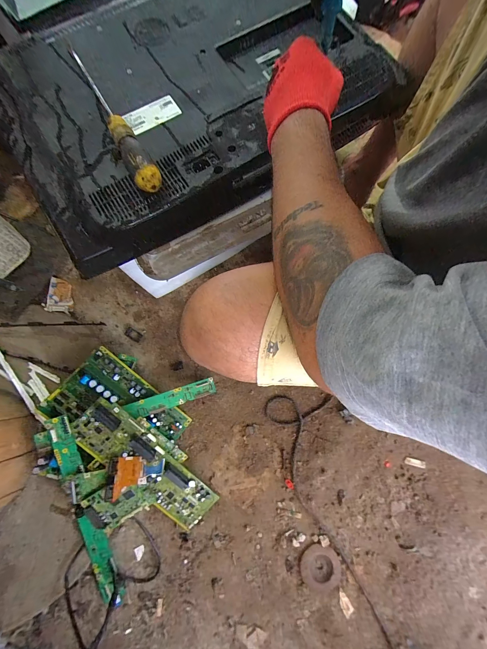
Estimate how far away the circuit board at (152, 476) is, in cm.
59.0
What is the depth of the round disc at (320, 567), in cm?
61.4
